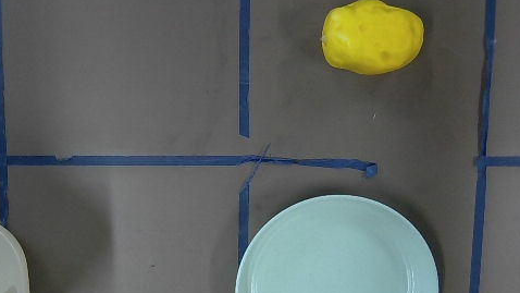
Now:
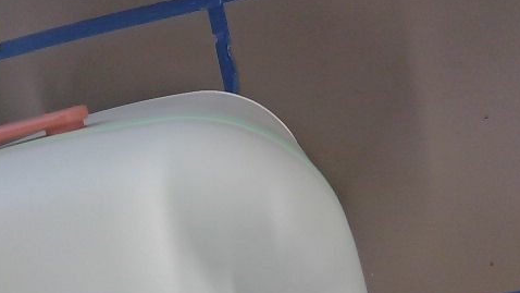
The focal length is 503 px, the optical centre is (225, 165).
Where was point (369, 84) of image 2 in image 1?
[86, 231]
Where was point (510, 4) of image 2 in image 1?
[173, 204]
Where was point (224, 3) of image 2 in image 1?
[7, 165]
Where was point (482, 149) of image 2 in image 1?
[149, 284]
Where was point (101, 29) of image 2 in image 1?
out of view
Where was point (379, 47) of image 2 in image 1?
[94, 211]
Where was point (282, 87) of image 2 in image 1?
[33, 221]
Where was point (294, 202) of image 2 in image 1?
out of view
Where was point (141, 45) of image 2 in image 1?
out of view
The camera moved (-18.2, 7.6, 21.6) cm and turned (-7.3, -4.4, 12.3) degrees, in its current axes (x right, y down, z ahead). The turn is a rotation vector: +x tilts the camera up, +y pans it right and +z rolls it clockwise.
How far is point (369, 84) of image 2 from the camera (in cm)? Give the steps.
Same point in image 1: (86, 231)
Lens distortion: small
Corrected for the turn = (86, 231) rotated by (7.3, 4.4, -12.3) degrees = (138, 190)
Parallax in x = 138 - 369 = -231 px
Pixels from centre = 138 - 225 = -87 px
Depth = (focal length * move right - pixels from centre * move ahead) / parallax = (503 * (-18.2) - (-87) * 21.6) / (-231) = (-9154.6 - (-1879.2)) / (-231) = -7275.4 / (-231) = 31.5 cm
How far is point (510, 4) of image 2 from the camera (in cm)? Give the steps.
Same point in image 1: (173, 204)
Lens distortion: small
Corrected for the turn = (173, 204) rotated by (7.3, 4.4, -12.3) degrees = (214, 146)
Parallax in x = 214 - 510 = -296 px
Pixels from centre = 214 - 225 = -11 px
Depth = (focal length * move right - pixels from centre * move ahead) / parallax = (503 * (-18.2) - (-11) * 21.6) / (-296) = (-9154.6 - (-237.6)) / (-296) = -8917 / (-296) = 30.1 cm
